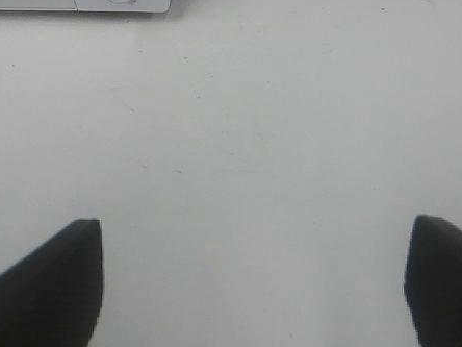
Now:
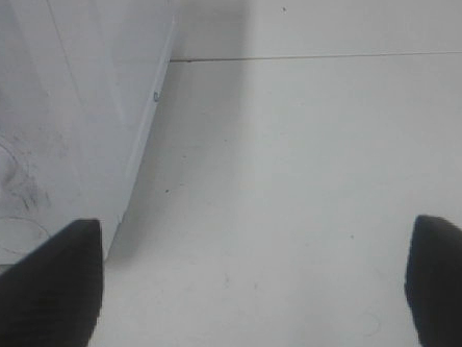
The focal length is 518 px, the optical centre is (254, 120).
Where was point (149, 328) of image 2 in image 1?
[195, 48]
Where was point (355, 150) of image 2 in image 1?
out of view
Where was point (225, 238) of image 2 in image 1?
[240, 8]
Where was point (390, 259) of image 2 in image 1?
[345, 20]
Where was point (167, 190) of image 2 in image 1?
out of view
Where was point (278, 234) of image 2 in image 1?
[275, 7]
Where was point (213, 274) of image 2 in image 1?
[233, 25]
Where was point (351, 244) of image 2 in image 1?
[322, 12]
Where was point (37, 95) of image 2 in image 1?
out of view
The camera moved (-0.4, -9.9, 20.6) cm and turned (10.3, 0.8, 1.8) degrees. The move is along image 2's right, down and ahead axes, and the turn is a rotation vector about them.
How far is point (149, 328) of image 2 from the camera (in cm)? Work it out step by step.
In image 1: (195, 48)
Lens distortion: small
Without the rotation = (195, 48) rotated by (-10.3, -0.8, -1.8) degrees = (187, 144)
Parallax in y = 144 - 328 = -184 px
Pixels from centre = 144 - 120 = 24 px
Depth = (focal length · move down - pixels from centre · move ahead) / parallax = (518 · (-9.9) - 24 · 20.6) / (-184) = (-5128.2 - 494.4) / (-184) = -5622.6 / (-184) = 30.6 cm
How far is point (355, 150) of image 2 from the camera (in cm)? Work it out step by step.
In image 1: out of view, so can't triangulate
Depth ≈ 42.4 cm
